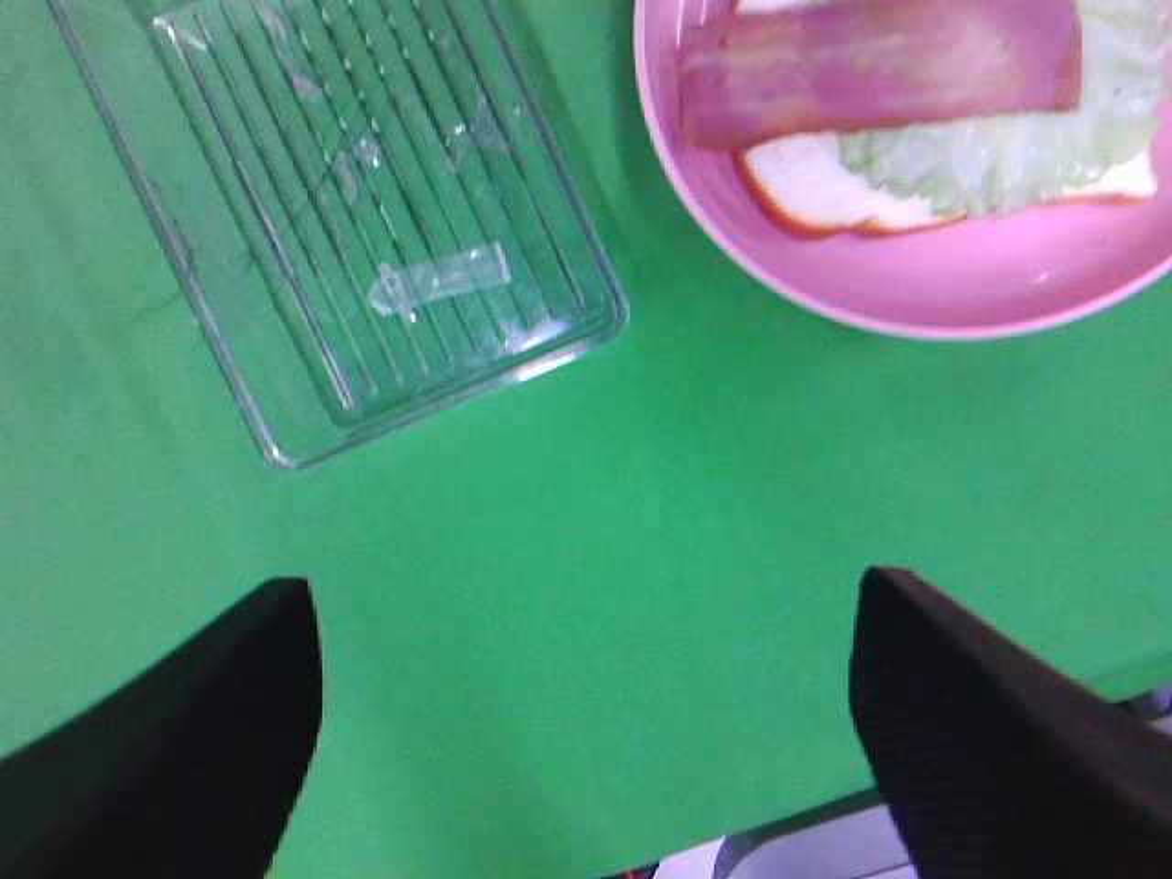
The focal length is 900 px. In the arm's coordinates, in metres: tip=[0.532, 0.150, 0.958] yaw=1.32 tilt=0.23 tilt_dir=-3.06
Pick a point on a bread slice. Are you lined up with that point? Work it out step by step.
Bread slice: pixel (795, 174)
Going straight down, the gripper lands at: (616, 399)
Error right in the image ≈ 0.059 m
Error up in the image ≈ 0.082 m
Image right, in the arm's axes = (cos(yaw), sin(yaw)) = (cos(1.32), sin(1.32)) = (0.248, 0.969)
Image up, in the arm's axes = (-sin(yaw), cos(yaw)) = (-0.969, 0.248)
Move = error right · image right + error up · image up = 0.059 · (0.248, 0.969) + 0.082 · (-0.969, 0.248) = (-0.065, 0.078) m
Goal = tip + move = (0.532, 0.150) + (-0.065, 0.078) = (0.467, 0.228) m
Length of the move = √((-0.065)² + 0.078²) = 0.102 m
Lined up (within 0.02 m)? 0.102 ≥ 0.02, so no
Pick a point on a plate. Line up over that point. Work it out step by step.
Plate: pixel (1035, 270)
Going straight down, the gripper lands at: (616, 399)
Error right in the image ≈ 0.145 m
Error up in the image ≈ 0.052 m
Image right, in the arm's axes = (cos(yaw), sin(yaw)) = (cos(1.32), sin(1.32)) = (0.248, 0.969)
Image up, in the arm's axes = (-sin(yaw), cos(yaw)) = (-0.969, 0.248)
Move = error right · image right + error up · image up = 0.145 · (0.248, 0.969) + 0.052 · (-0.969, 0.248) = (-0.014, 0.153) m
Goal = tip + move = (0.532, 0.150) + (-0.014, 0.153) = (0.518, 0.303) m
Length of the move = √((-0.014)² + 0.153²) = 0.154 m
Lined up before the move (within 0.02 m)? 0.154 ≥ 0.02, so no
